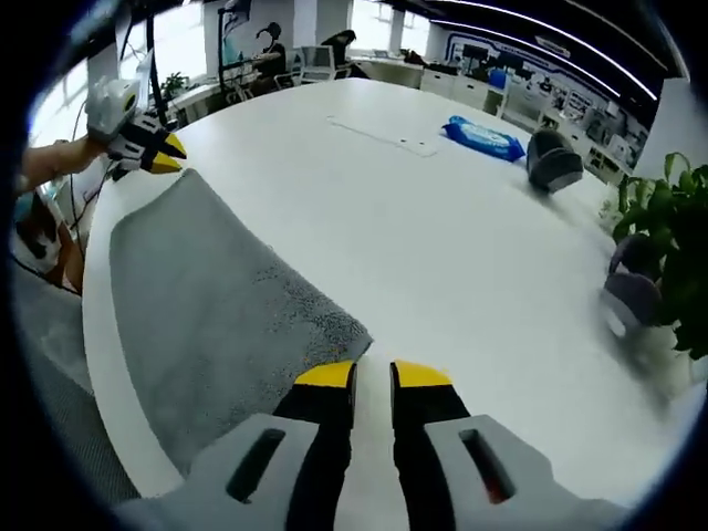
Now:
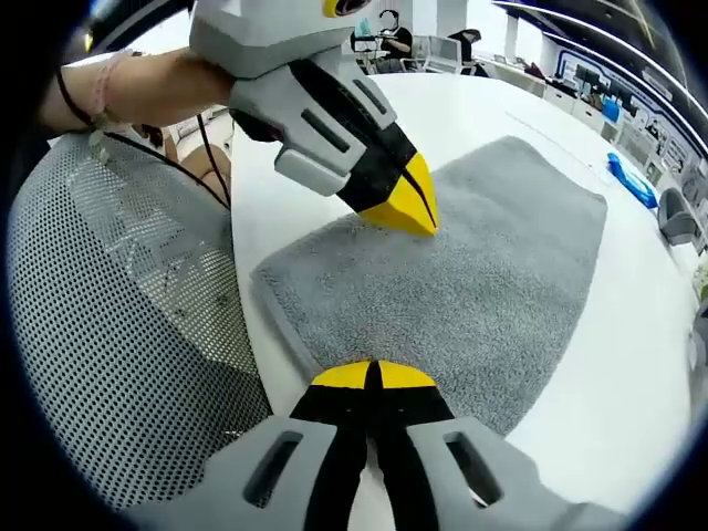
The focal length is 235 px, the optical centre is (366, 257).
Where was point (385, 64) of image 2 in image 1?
[259, 86]
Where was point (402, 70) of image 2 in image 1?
[275, 88]
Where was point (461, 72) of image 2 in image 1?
[336, 77]
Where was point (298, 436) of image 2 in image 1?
on the gripper
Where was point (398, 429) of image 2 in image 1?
on the gripper
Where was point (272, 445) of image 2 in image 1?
on the gripper
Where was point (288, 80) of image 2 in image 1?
moved
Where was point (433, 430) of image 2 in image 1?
on the gripper
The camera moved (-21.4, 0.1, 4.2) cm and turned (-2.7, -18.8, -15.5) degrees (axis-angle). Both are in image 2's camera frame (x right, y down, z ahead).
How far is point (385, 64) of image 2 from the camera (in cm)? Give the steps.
Match in image 1: (259, 86)
Lens distortion: too large to triangulate
Estimated depth ≈ 189.1 cm
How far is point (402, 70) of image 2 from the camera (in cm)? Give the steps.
Match in image 1: (275, 88)
Lens distortion: too large to triangulate
Estimated depth ≈ 209.6 cm
